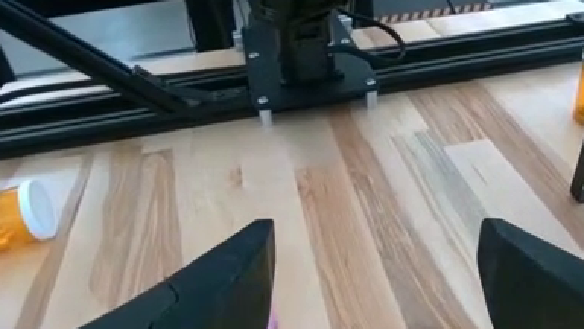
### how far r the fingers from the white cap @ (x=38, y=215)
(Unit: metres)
0.339

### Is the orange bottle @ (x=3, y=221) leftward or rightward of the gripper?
left

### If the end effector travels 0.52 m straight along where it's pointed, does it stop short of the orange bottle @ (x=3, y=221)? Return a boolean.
false

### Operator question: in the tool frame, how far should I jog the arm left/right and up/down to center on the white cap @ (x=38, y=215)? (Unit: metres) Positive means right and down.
[-0.228, 0.111]

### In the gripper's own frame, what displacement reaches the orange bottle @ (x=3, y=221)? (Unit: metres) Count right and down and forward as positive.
[-0.247, 0.110, 0.214]

